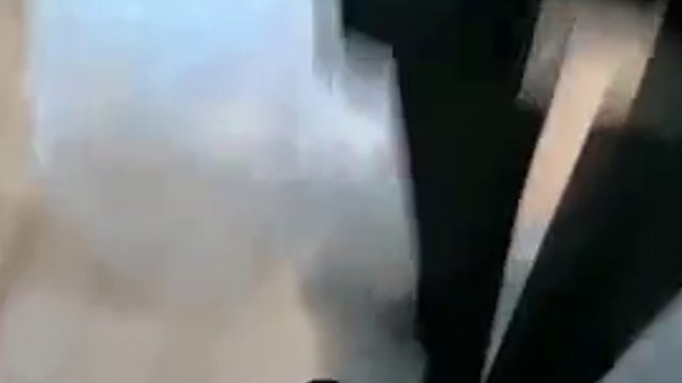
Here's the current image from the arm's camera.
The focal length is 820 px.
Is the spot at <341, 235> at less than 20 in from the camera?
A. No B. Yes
B
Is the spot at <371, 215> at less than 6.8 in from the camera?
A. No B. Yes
A
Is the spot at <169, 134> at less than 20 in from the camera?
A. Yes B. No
A
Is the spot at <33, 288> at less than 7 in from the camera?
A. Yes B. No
B
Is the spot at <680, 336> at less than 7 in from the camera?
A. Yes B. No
B
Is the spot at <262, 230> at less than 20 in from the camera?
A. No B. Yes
B
